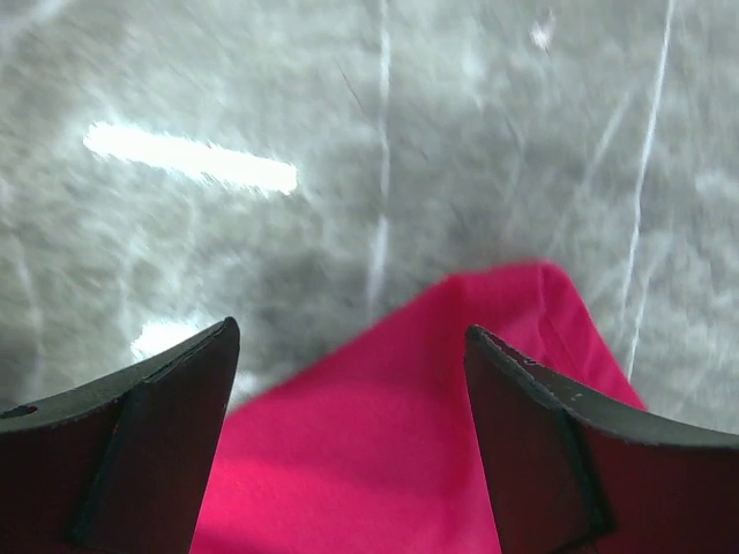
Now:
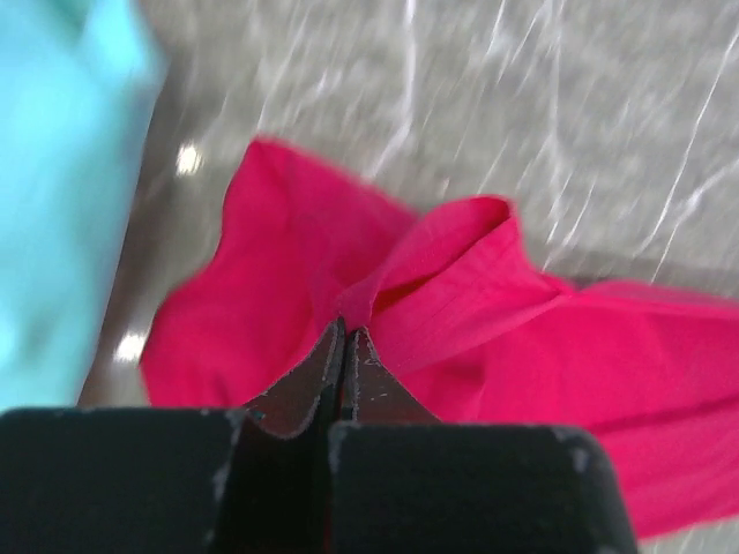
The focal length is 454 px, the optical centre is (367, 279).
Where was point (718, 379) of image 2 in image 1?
out of view
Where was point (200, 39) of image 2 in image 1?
[46, 334]
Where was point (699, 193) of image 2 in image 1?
out of view
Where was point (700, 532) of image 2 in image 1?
out of view
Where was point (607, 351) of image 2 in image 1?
out of view
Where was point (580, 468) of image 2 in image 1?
on the gripper
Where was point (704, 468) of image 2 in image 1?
out of view
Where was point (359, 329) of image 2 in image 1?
on the gripper
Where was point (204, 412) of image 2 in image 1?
on the gripper
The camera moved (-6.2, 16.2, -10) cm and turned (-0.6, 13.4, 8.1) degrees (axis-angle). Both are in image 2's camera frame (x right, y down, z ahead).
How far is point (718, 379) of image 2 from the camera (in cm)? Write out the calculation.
Match in image 1: out of view, so can't triangulate
Depth by eye ≈ 40.9 cm
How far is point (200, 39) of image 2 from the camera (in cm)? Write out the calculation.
Match in image 1: (46, 334)
Lens distortion: small
Without the rotation = (46, 334) rotated by (0.6, -13.4, -8.1) degrees = (-133, 405)
Shift in y = 405 − 39 = 366 px
Pixels from centre = 405 − 279 = 126 px
Depth = (focal length × move down − pixels from centre × move ahead) / shift = (454 × 16.2 − 126 × (-10)) / 366 = (7354.8 − (-1260)) / 366 = 8614.8 / 366 = 23.5 cm
